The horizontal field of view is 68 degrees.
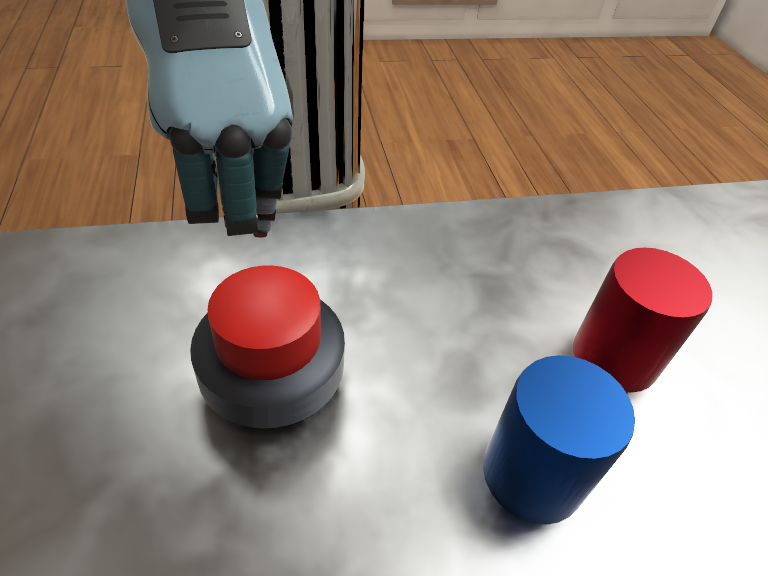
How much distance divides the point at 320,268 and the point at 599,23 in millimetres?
3210

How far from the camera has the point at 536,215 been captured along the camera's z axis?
1.822 feet

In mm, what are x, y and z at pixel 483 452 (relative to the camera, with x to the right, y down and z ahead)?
(66, 109, 380)

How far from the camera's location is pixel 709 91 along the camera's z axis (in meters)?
2.812

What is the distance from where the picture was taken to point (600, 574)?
33.3 centimetres

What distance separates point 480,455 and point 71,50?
9.622 ft

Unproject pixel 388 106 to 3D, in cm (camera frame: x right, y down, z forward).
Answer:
(1.9, -78.6, 248.4)

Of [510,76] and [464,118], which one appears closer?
[464,118]

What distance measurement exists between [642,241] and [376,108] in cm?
207.6

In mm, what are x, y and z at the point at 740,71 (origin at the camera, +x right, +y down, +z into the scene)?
(1861, -1130, 2995)

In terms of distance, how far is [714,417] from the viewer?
41.2 centimetres

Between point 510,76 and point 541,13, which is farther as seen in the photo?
point 541,13

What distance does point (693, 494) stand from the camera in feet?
1.217

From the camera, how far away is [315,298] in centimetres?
35.6

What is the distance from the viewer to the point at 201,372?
35.6 cm

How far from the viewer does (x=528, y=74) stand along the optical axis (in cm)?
279.0

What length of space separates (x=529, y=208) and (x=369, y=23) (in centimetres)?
261.4

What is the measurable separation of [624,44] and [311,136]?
2.862 metres

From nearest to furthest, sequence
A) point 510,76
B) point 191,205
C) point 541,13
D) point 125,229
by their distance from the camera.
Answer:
1. point 191,205
2. point 125,229
3. point 510,76
4. point 541,13

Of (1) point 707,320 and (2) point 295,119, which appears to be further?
(2) point 295,119

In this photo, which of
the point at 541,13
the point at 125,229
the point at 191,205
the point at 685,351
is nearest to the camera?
the point at 191,205

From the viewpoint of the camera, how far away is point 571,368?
326 mm

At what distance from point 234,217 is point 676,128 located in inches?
108.28
